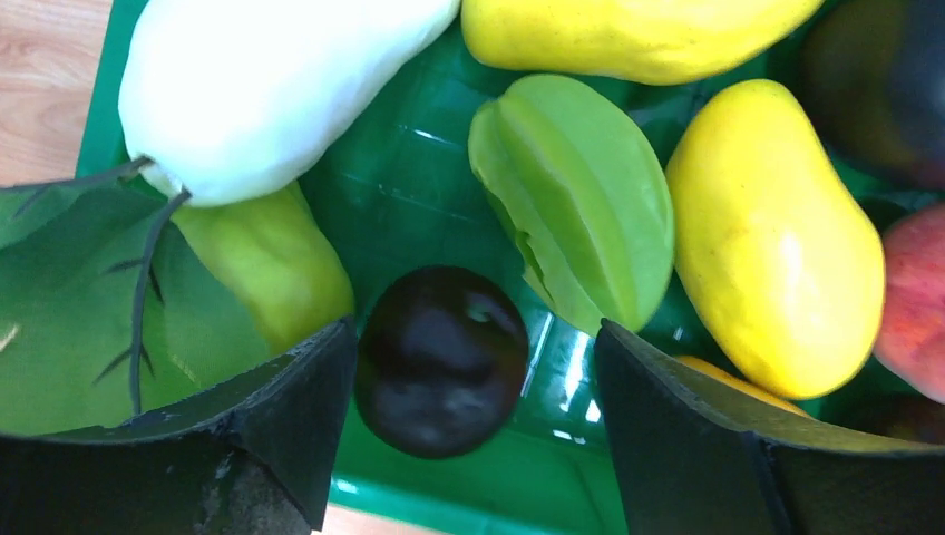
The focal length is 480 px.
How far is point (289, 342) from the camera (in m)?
0.137
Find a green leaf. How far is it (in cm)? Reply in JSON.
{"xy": [67, 302], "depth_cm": 10.2}
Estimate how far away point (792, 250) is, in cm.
15.2
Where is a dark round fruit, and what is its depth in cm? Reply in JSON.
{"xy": [440, 357], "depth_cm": 13.7}
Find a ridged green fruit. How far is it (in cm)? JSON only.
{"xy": [575, 195], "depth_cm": 14.3}
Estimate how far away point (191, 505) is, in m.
0.062
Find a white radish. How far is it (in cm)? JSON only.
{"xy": [266, 78], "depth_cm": 11.5}
